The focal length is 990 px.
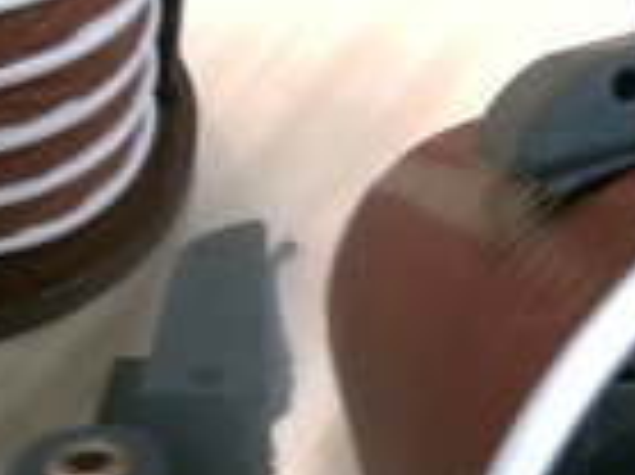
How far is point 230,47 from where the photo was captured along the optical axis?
0.25 m

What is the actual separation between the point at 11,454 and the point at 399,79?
0.440 feet

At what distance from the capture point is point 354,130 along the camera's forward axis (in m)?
0.24

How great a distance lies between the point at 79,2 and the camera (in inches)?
6.10

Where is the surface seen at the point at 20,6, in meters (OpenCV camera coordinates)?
(-0.044, -0.034, 0.145)

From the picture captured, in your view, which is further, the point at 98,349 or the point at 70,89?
the point at 98,349

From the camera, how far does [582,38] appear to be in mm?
274

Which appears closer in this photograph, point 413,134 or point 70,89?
point 70,89

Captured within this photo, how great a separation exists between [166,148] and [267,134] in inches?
1.21

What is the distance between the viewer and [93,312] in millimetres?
198

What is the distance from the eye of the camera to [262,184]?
0.23 m

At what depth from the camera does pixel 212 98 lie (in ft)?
0.78

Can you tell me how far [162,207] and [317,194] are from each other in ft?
0.13

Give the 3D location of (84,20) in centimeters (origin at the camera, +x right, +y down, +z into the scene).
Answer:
(-3.8, -3.5, 15.8)

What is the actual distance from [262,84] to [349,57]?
2.6 centimetres

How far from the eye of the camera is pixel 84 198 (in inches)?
7.45
